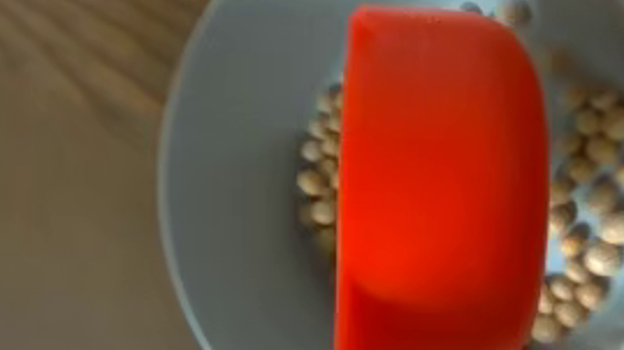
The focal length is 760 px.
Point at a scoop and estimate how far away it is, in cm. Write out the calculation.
Pixel: (446, 188)
Opposite edges: (339, 247), (543, 253)
Apparent size = sqrt((543 - 339)^2 + (253 - 247)^2) = 204 px
True size ≈ 2.6 cm
Depth = focal length * true size / apparent size = 760 * 2.6 / 204 = 9.7 cm
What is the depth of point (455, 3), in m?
0.18
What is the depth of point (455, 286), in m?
0.09
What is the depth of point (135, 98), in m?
0.32
